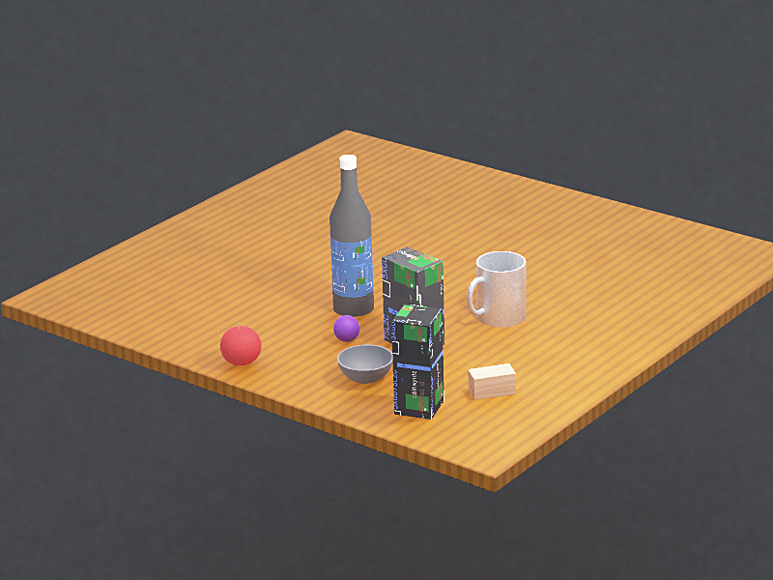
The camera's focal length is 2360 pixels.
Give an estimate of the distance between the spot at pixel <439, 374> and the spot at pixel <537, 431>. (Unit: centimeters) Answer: About 20 cm.
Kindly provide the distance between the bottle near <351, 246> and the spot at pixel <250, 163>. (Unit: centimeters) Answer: About 294 cm.
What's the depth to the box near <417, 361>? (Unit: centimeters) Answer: About 394 cm.
